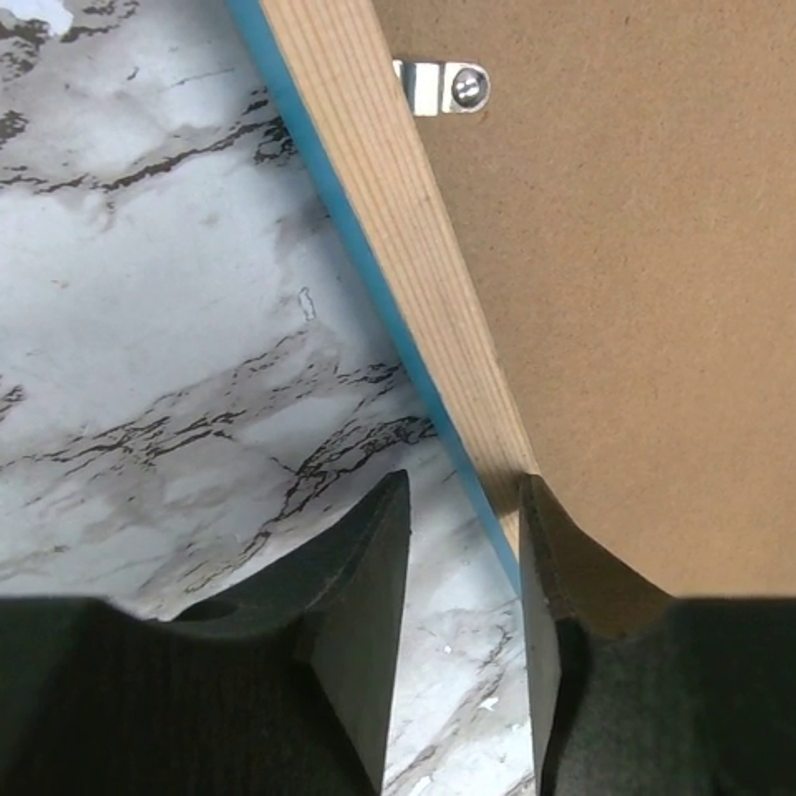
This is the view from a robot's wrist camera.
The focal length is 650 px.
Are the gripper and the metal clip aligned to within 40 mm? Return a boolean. False
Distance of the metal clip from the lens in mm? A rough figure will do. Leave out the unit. 105
